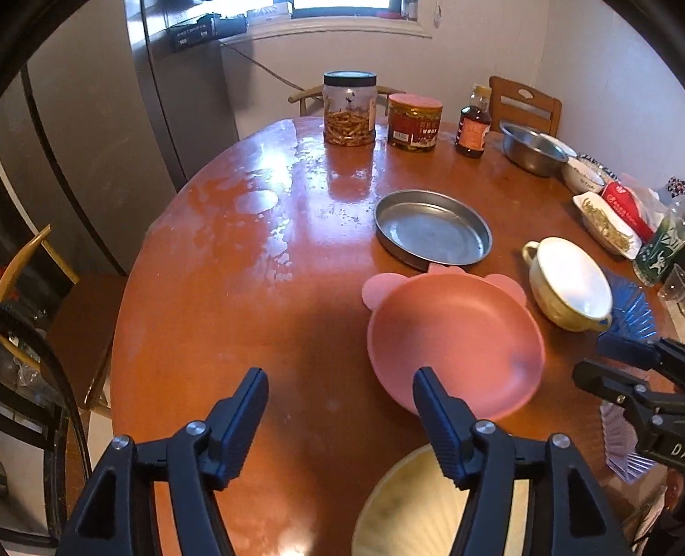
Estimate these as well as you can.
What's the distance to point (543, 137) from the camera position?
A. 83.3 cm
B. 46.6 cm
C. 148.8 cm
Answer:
B. 46.6 cm
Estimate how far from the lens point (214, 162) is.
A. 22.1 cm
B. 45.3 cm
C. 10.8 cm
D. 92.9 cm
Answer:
B. 45.3 cm
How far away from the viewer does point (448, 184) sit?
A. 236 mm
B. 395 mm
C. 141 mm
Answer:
B. 395 mm
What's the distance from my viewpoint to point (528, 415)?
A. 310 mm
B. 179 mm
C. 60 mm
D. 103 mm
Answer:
B. 179 mm
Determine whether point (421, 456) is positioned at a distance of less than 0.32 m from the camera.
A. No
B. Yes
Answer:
B. Yes
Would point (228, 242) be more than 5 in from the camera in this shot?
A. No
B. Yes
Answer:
B. Yes
